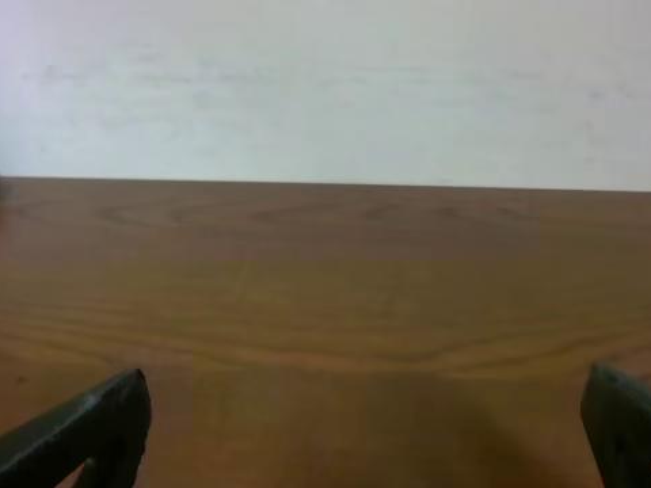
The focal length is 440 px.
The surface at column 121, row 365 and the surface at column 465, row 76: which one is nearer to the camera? The surface at column 121, row 365
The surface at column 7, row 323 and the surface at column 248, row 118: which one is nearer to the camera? The surface at column 7, row 323
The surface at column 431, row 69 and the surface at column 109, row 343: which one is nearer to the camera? The surface at column 109, row 343
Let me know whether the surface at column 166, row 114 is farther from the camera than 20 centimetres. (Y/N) Y
